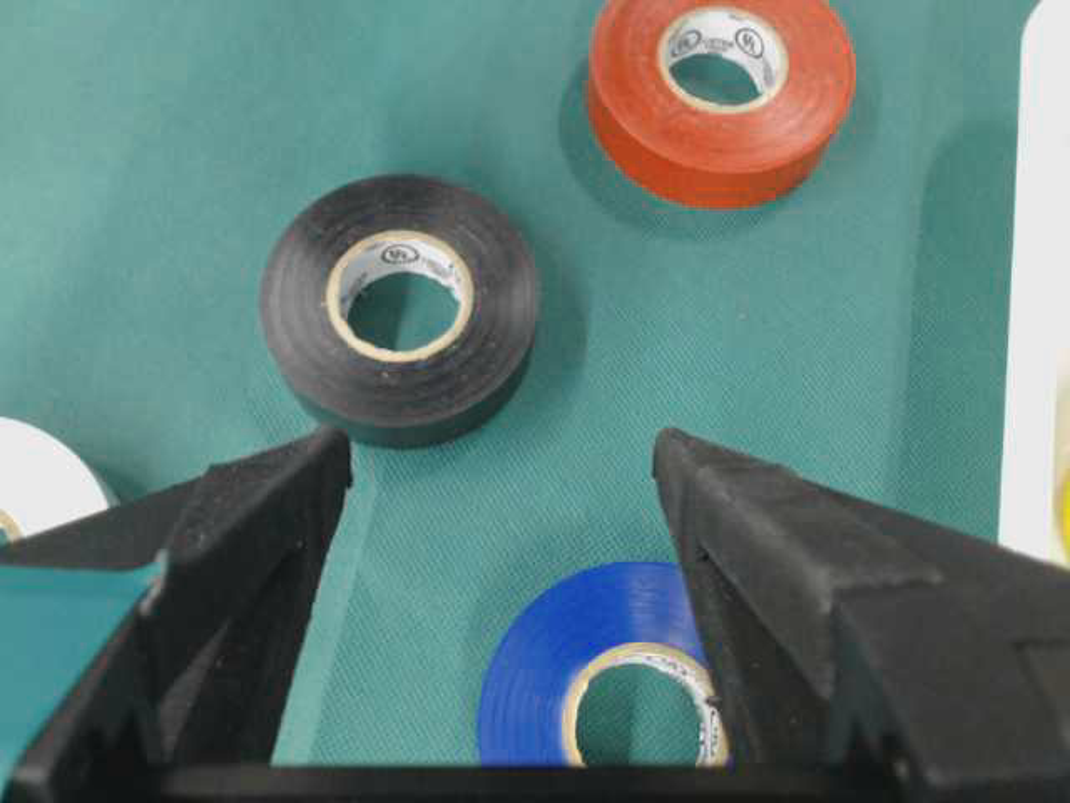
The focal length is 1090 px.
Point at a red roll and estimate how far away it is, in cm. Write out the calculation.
Pixel: (704, 154)
Endpoints: (589, 104), (850, 104)
Size in pixels = 850 - 589 = 261 px
Actual size ≈ 7.1 cm
Distance = focal length · actual size / size in pixels = 1090 · 7.1 / 261 = 29.7 cm
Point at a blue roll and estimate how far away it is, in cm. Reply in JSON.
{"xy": [619, 614], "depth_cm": 24.5}
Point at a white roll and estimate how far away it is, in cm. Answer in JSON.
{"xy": [50, 489], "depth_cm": 24.9}
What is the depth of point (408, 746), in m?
0.251
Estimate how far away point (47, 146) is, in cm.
30.3
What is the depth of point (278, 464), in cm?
13.0
